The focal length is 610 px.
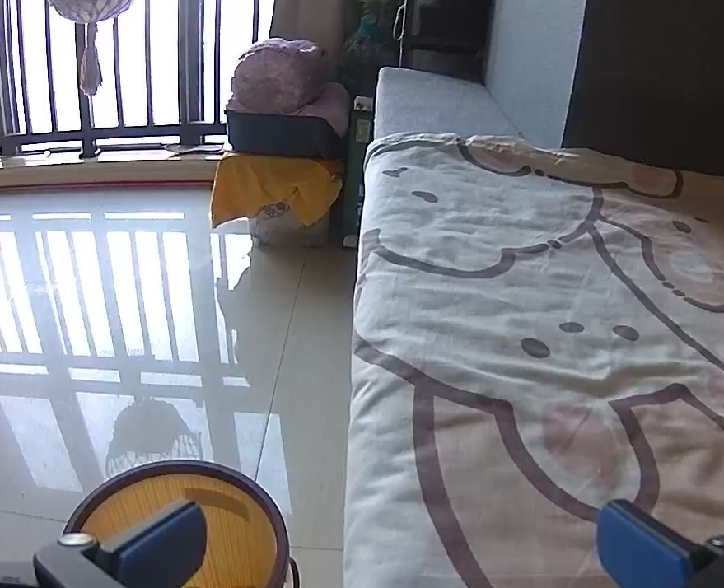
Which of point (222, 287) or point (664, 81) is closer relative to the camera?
point (664, 81)

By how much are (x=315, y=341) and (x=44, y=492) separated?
0.68m

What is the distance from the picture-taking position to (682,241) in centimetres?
58.2

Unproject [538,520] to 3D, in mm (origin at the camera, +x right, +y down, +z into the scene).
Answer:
(82, 105, 265)

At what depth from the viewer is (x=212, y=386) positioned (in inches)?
48.36

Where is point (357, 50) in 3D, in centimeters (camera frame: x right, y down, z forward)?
(-2.5, -76.2, 181.4)

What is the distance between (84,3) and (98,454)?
113.1cm

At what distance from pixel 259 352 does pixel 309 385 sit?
0.17 meters

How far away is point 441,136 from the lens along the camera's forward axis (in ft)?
2.44

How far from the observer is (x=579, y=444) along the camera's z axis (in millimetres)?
312

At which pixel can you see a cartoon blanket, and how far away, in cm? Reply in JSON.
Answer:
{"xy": [683, 343], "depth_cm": 41.1}

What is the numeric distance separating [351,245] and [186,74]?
3.332 feet

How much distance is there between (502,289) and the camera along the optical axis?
46.0 cm

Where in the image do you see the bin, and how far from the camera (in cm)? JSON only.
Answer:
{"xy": [230, 492], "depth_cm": 67.1}

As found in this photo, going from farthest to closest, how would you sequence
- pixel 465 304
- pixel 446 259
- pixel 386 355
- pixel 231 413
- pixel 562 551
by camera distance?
1. pixel 231 413
2. pixel 446 259
3. pixel 465 304
4. pixel 386 355
5. pixel 562 551

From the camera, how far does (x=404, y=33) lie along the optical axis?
141.1cm

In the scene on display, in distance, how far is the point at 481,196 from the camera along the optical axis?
632 mm

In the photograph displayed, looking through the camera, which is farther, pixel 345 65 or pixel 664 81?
pixel 345 65

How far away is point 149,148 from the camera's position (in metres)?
2.28
